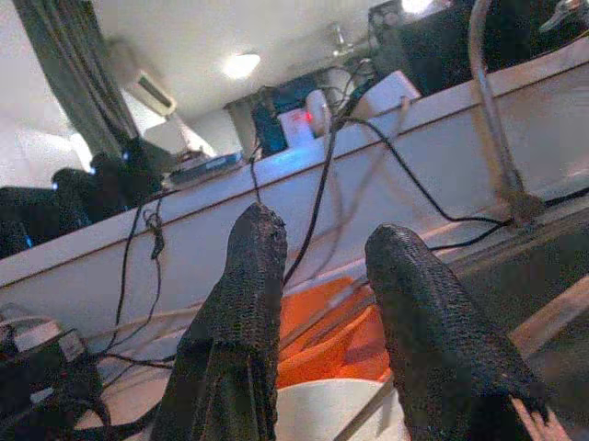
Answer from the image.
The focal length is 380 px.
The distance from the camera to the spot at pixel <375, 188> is 22.3 inches.
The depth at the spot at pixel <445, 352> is 2.4 inches.
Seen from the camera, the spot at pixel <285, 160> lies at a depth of 21.6 inches.
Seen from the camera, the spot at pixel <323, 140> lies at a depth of 21.5 inches.
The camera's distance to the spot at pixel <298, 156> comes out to 21.6 inches.
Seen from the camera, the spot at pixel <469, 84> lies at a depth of 21.6 inches.
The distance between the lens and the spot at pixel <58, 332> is 20.3 inches.
